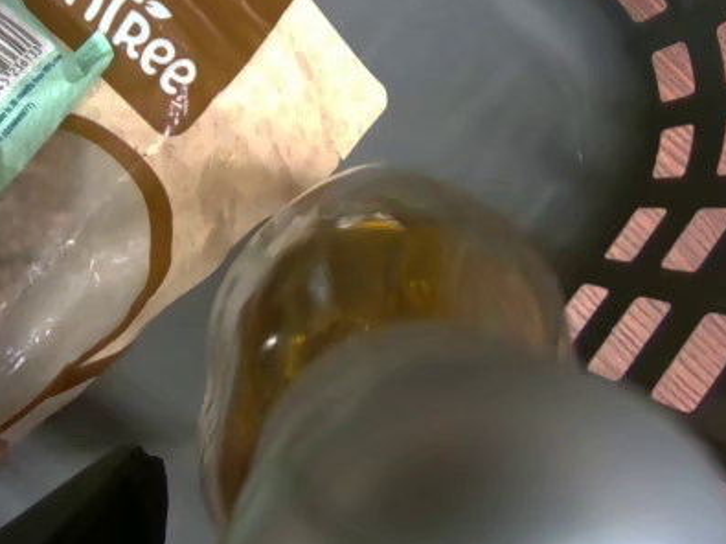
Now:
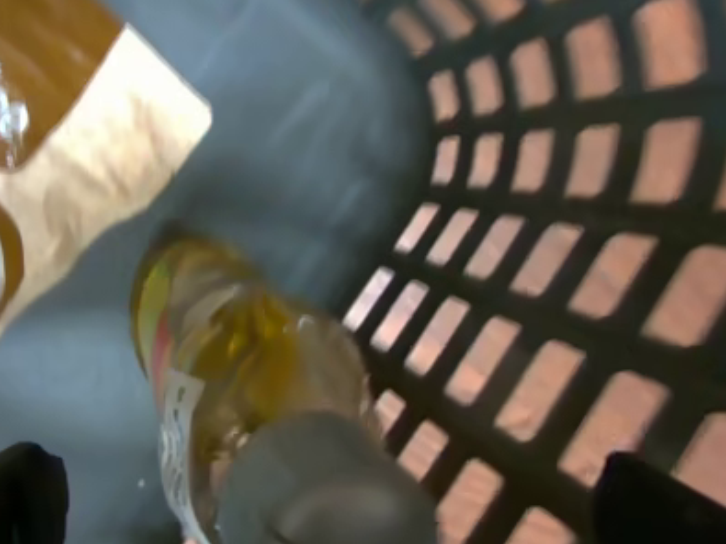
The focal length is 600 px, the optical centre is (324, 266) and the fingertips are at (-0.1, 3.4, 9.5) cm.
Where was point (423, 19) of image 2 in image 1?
out of view
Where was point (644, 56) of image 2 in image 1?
out of view
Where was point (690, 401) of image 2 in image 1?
out of view
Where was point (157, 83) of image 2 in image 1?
[330, 54]
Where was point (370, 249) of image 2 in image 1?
[569, 264]
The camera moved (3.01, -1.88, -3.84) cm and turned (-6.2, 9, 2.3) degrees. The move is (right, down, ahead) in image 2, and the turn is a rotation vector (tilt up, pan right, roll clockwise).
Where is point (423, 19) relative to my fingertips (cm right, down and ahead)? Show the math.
Match in image 1: out of view, so can't triangulate
Depth by eye ≈ 21.0 cm
Right of the camera = (x - centre x) * depth / focal length = (423 - 324) * 21.0 / 600 = 3.5 cm
Down from the camera = (y - centre y) * depth / focal length = (19 - 266) * 21.0 / 600 = -8.6 cm
Offset = (right, down, depth) - fingertips = (3.5, -8.6, 21.0) - (-0.1, 3.4, 9.5) = (3.6, -12.0, 11.5) cm
Would the fingertips close on that exact spot? no
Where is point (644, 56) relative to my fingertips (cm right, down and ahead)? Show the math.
Match in image 1: out of view, so can't triangulate
Depth by eye ≈ 15.3 cm
Right of the camera = (x - centre x) * depth / focal length = (644 - 324) * 15.3 / 600 = 8.2 cm
Down from the camera = (y - centre y) * depth / focal length = (56 - 266) * 15.3 / 600 = -5.4 cm
Offset = (right, down, depth) - fingertips = (8.2, -5.4, 15.3) - (-0.1, 3.4, 9.5) = (8.3, -8.8, 5.8) cm
Would the fingertips close on that exact spot? no
